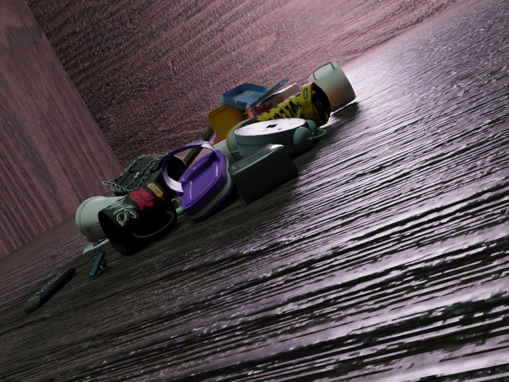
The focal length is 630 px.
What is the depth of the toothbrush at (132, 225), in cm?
117.6
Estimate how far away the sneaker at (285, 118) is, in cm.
118.3
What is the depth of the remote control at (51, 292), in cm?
103.6
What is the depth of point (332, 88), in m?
1.292
